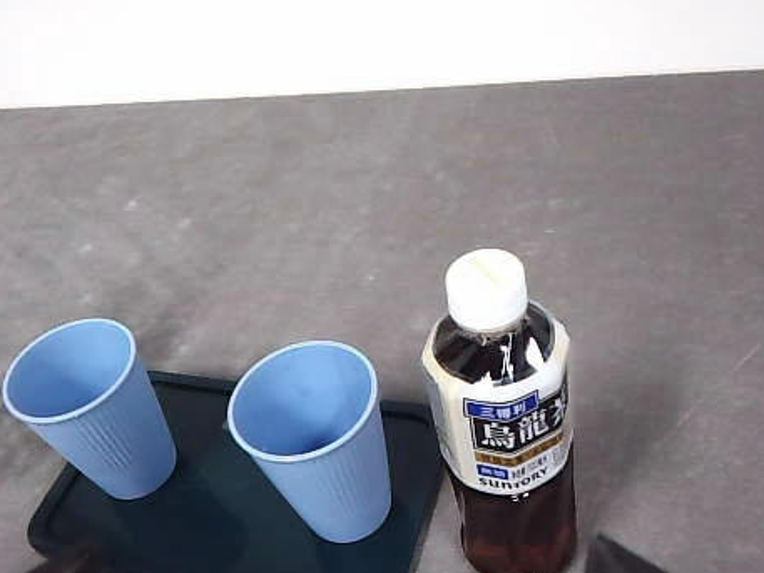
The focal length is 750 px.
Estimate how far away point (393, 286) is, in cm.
60.1
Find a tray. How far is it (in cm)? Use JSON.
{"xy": [216, 535], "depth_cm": 48.2}
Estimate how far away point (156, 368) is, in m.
0.598
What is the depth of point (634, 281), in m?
0.548
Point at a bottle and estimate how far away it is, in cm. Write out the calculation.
Position in the image: (494, 358)
Edge pixels: (436, 421), (569, 416)
Apparent size = sqrt((569 - 436)^2 + (421 - 416)^2) = 133 px
Actual size ≈ 5.7 cm
Distance from the camera = focal length * actual size / apparent size = 750 * 5.7 / 133 = 32.1 cm
